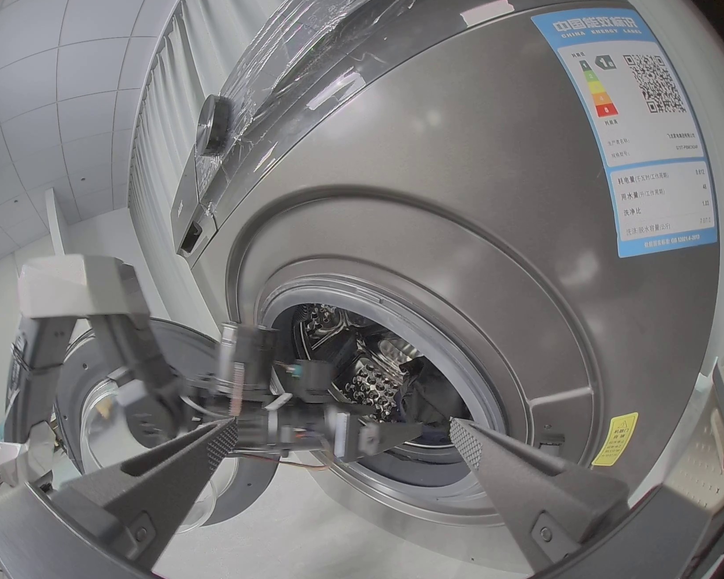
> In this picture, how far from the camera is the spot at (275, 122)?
0.131 m
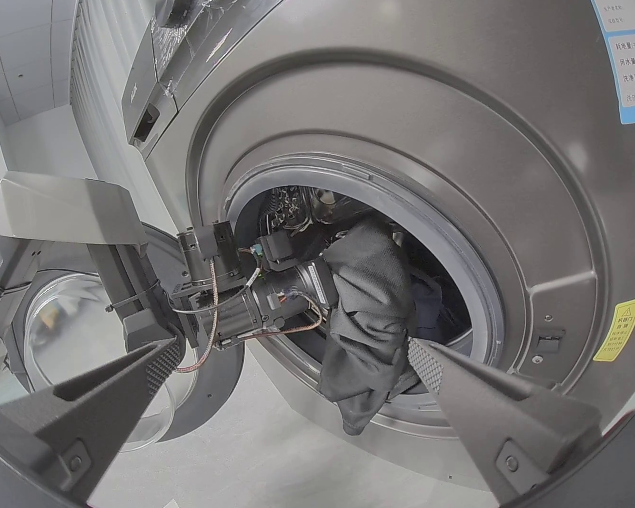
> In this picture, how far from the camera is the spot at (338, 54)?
0.107 m
